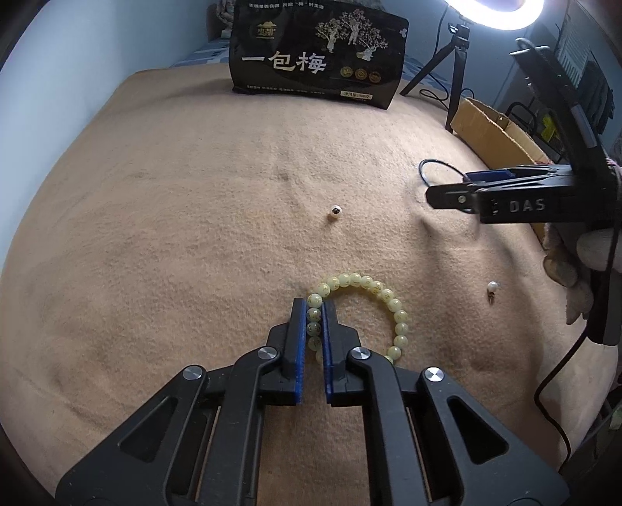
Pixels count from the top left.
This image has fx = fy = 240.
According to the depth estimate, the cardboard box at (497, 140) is 22.6 centimeters from the camera.
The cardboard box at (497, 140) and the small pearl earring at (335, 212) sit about 26.8 centimeters from each other.
